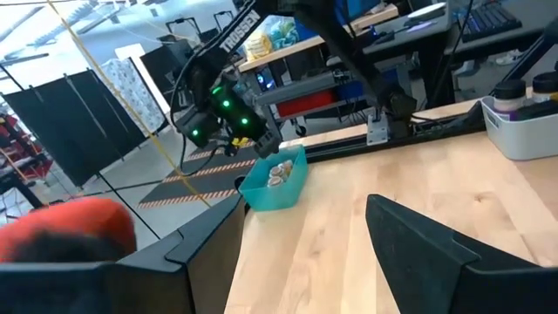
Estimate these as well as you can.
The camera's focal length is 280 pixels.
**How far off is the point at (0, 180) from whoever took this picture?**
2.221 m.

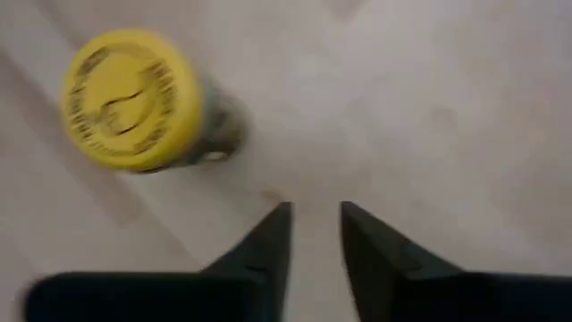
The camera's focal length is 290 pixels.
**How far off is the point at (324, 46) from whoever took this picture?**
0.200 m.

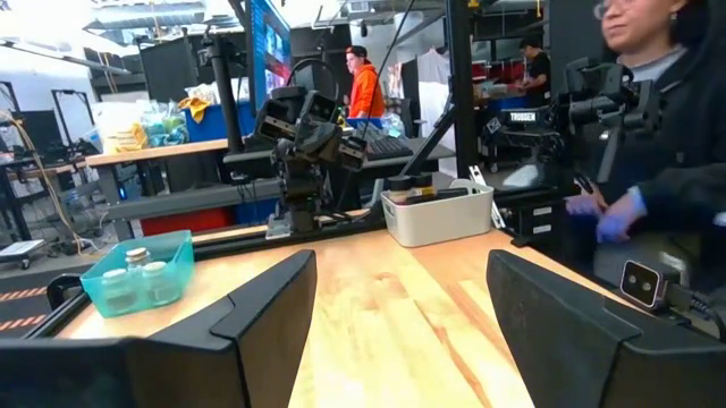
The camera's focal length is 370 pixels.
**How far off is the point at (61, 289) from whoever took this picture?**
0.605 m.

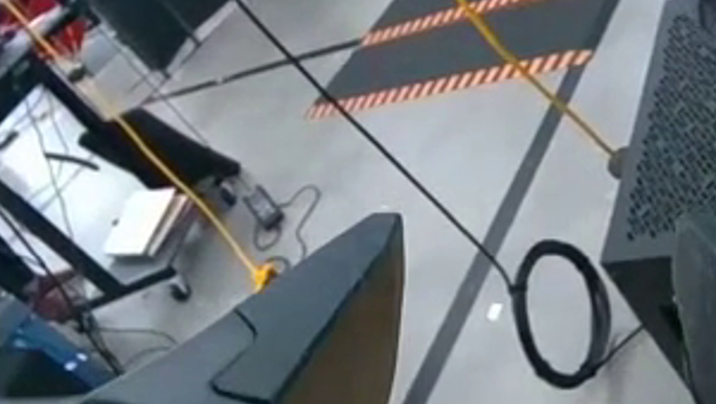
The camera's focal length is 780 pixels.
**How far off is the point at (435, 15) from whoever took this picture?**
3.380 m.

